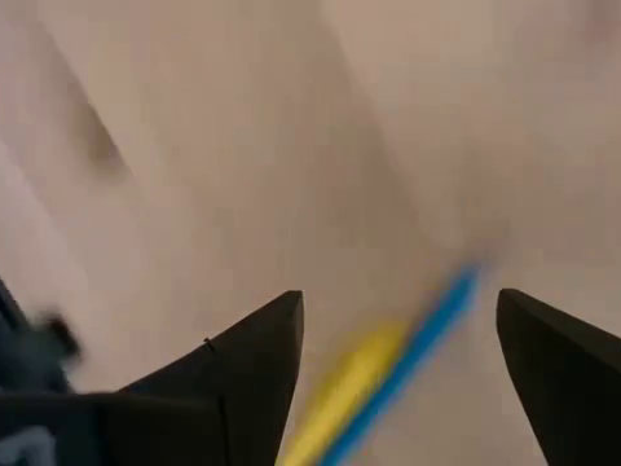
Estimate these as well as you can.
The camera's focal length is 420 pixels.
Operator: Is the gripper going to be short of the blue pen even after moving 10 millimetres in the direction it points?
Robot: Yes.
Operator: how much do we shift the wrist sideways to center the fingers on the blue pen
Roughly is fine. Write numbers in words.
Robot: Right: twenty-three millimetres.
